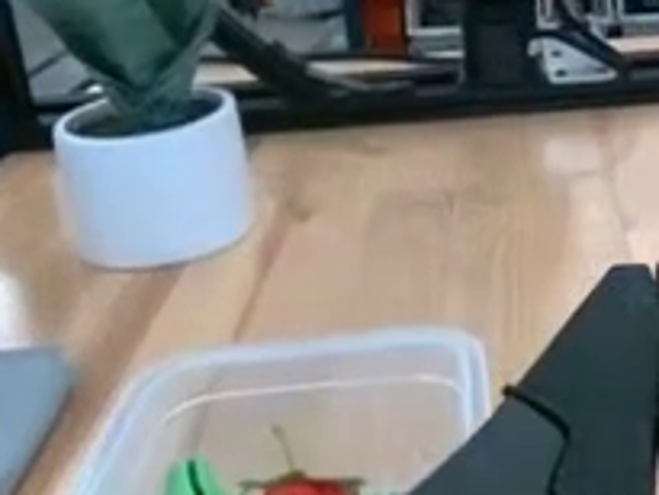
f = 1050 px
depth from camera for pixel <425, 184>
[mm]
643 mm
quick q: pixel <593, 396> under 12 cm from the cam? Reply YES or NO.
YES
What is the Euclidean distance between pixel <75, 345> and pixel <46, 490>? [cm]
10.9 cm
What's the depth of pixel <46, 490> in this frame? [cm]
42.7 cm
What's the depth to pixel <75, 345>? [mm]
525 mm
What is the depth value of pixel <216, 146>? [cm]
58.2 cm
